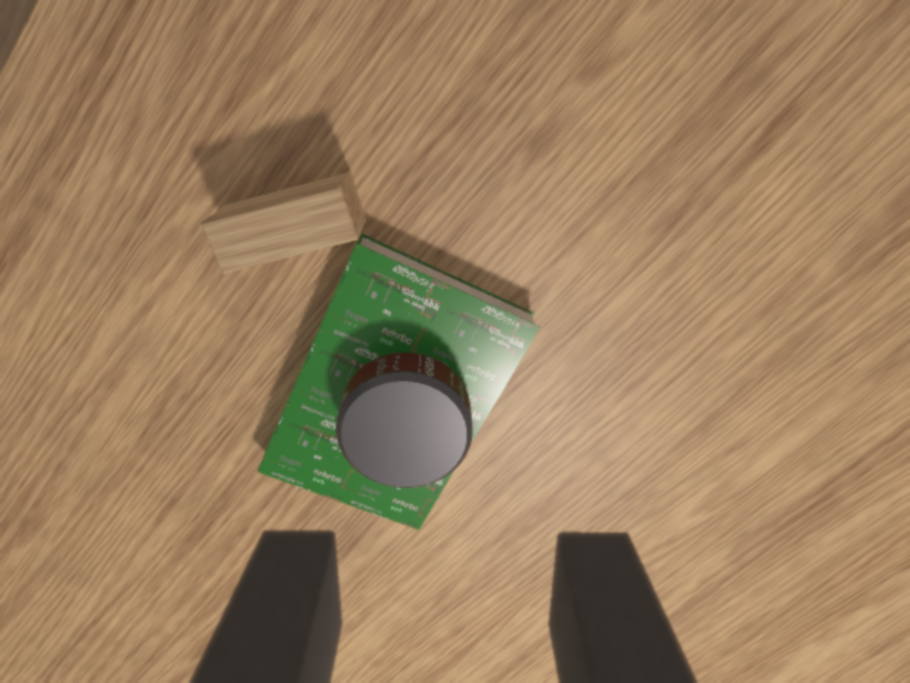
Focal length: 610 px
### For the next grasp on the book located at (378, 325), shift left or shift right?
left

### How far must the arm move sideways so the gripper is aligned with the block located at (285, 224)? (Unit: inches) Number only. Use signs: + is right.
-3.5

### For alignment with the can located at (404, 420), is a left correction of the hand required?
yes

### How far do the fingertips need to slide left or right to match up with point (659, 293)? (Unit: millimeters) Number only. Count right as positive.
138

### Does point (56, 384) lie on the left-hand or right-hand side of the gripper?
left

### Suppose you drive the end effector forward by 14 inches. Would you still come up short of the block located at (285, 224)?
no

